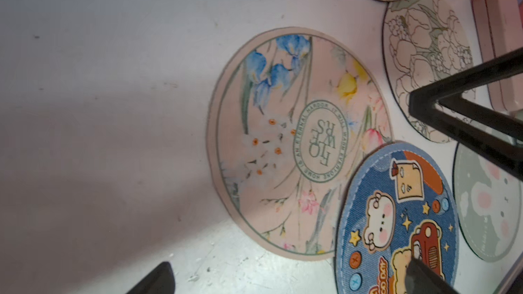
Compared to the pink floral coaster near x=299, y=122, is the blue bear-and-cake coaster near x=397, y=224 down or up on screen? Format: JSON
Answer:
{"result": "down"}
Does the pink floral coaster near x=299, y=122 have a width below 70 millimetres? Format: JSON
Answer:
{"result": false}
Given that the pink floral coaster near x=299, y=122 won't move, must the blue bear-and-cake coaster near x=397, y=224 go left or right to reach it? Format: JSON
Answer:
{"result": "left"}
